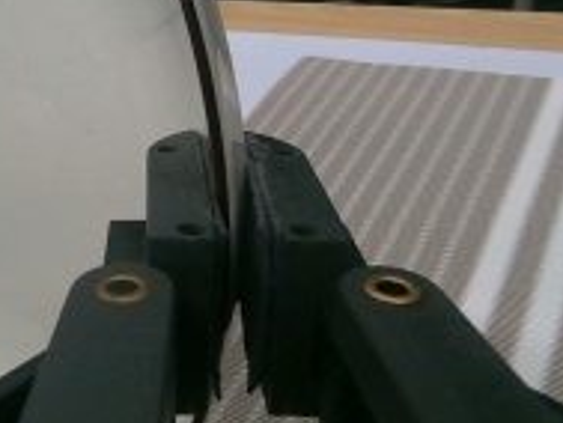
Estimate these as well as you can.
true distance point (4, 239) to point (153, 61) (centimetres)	7.2
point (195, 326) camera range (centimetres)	7.8
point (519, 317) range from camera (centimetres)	26.2
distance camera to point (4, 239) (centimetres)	15.8
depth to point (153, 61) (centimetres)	11.6
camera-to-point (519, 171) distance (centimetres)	32.6
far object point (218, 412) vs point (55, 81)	point (218, 412)
